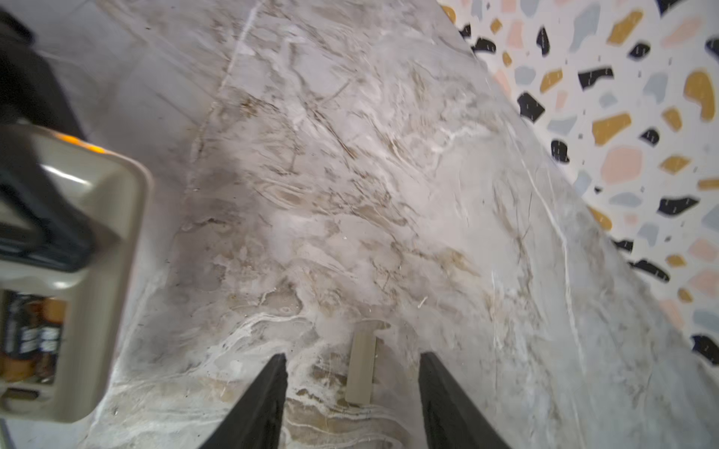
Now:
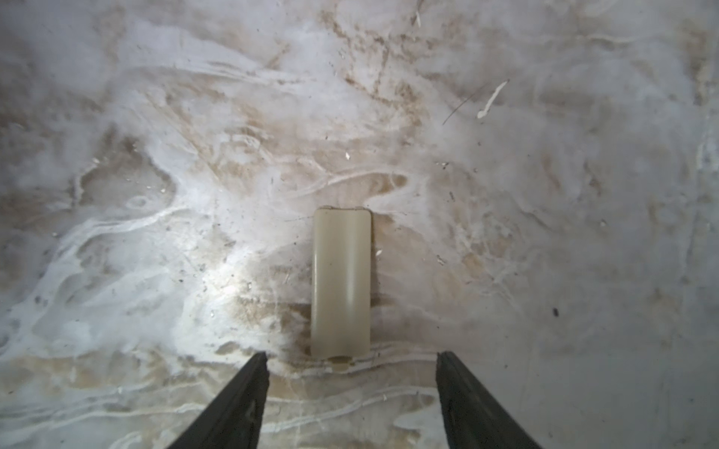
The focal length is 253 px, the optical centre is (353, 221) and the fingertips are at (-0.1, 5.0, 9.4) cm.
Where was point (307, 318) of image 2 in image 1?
[342, 382]
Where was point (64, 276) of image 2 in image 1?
[241, 336]
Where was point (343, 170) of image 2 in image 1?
[368, 316]
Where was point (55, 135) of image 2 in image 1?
[263, 274]
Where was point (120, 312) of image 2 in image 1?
[259, 361]
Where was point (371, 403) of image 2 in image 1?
[362, 441]
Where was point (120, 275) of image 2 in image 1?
[266, 342]
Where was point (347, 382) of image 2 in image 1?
[353, 425]
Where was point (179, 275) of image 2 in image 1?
[292, 347]
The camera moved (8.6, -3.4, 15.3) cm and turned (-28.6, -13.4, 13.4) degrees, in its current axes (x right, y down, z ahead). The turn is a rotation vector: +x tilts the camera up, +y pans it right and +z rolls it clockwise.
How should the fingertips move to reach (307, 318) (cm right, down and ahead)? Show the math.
In image 1: (342, 382)
Lens distortion: small
Corrected for the turn = (342, 382) rotated by (28.6, 13.4, -13.4) degrees = (419, 233)
Shift in x = 419 - 307 = 112 px
Pixels from centre = 419 - 353 = 66 px
Depth = (focal length * move right - pixels from centre * move ahead) / shift = (253 * 8.6 - 66 * 15.3) / 112 = (2175.8 - 1009.8) / 112 = 1166 / 112 = 10.4 cm
Right of the camera: about -1.9 cm
Down from the camera: about 3.7 cm
From the fingertips = (right, down, depth) - fingertips = (-1.9, 3.7, 10.4) - (-0.1, 5.0, 9.4) = (-1.8, -1.3, 1.0) cm
Between the fingers? maybe
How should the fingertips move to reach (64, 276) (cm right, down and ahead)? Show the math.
In image 1: (241, 336)
Lens distortion: small
Corrected for the turn = (241, 336) rotated by (28.6, 13.4, -13.4) degrees = (325, 213)
Shift in x = 325 - 64 = 261 px
Pixels from centre = 325 - 353 = -28 px
Depth = (focal length * move right - pixels from centre * move ahead) / shift = (253 * 8.6 - (-28) * 15.3) / 261 = (2175.8 - (-428.4)) / 261 = 2604.2 / 261 = 10.0 cm
Right of the camera: about -11.4 cm
Down from the camera: about 2.0 cm
From the fingertips = (right, down, depth) - fingertips = (-11.4, 2.0, 10.0) - (-0.1, 5.0, 9.4) = (-11.3, -3.0, 0.6) cm
Between the fingers? no
